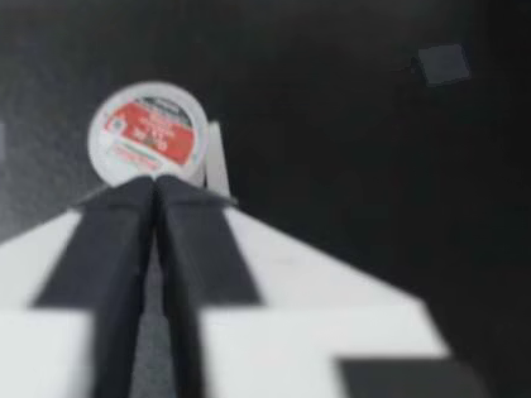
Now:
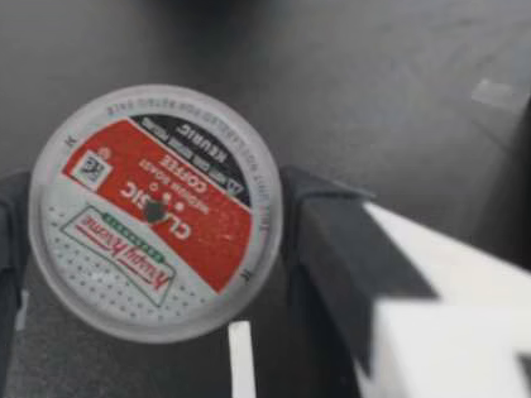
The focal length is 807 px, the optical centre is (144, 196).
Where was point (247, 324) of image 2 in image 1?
[216, 125]
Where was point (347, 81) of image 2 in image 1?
out of view
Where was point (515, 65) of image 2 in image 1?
out of view
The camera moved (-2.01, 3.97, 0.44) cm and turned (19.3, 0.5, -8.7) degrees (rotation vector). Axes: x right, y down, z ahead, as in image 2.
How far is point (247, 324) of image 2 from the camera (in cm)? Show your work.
Match in image 1: (216, 125)
Lens distortion: small
With the camera's turn undone = (216, 125) rotated by (-19.3, -0.5, 8.7) degrees = (200, 412)
Parallax in y = 412 - 324 = 88 px
Pixels from centre = 412 - 196 = 216 px
Depth = (focal length × move down - pixels from centre × move ahead) / parallax = (807 × 3.97 - 216 × 0.44) / 88 = (3203.79 - 95.04) / 88 = 3108.75 / 88 = 35.3 cm
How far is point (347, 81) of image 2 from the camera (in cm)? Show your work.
Match in image 1: out of view, so can't triangulate
Depth by eye ≈ 45.3 cm
